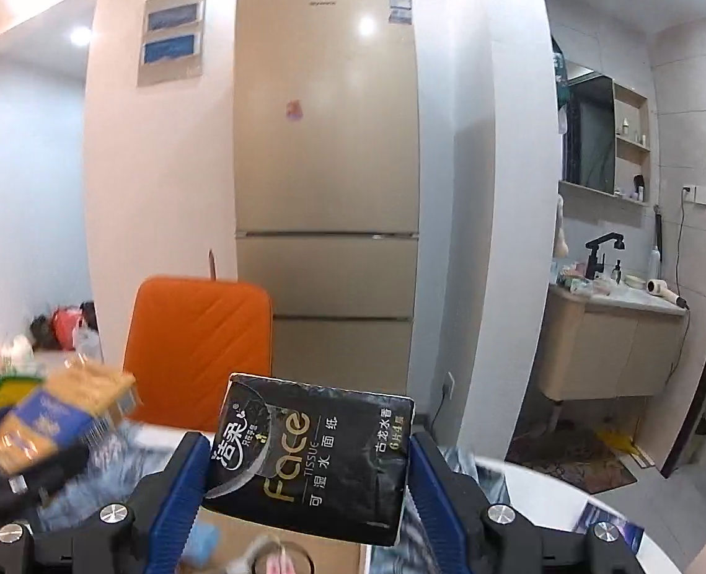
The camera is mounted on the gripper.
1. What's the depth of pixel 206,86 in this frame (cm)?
138.6 centimeters.
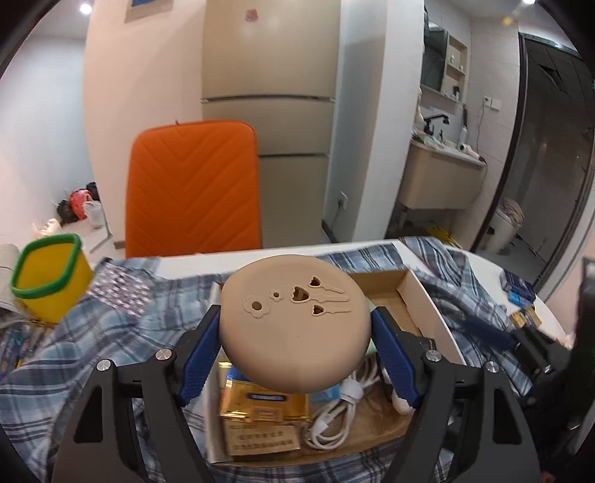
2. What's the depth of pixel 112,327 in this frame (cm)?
18.0 centimeters.
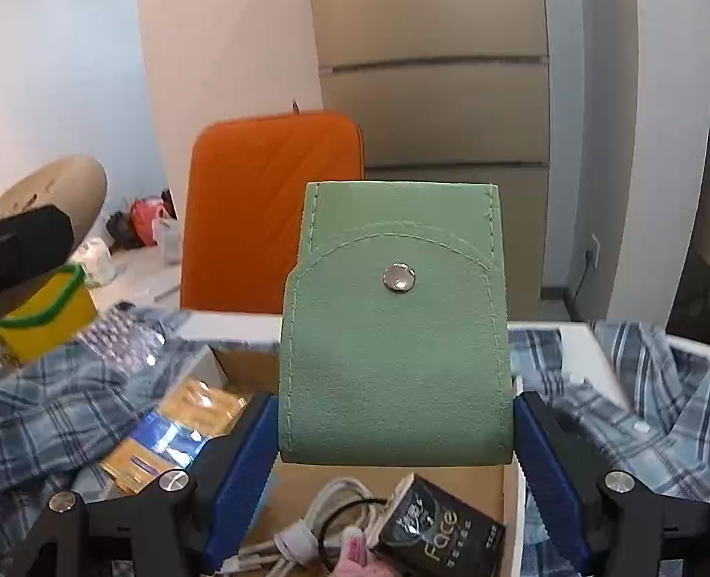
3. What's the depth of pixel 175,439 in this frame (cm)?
20.7 centimeters.
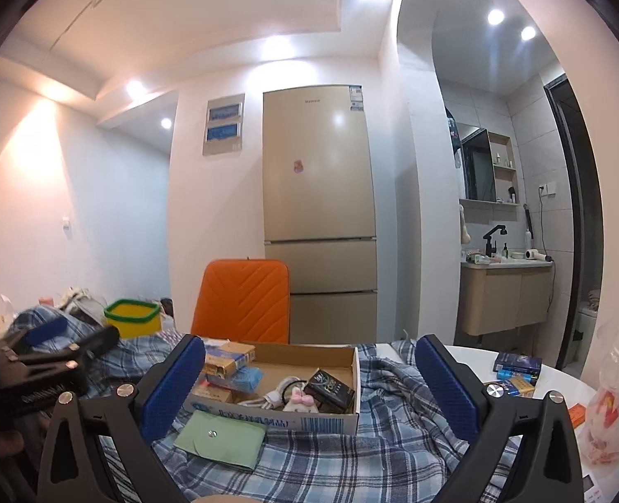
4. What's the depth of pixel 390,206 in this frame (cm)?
163.3 centimeters.
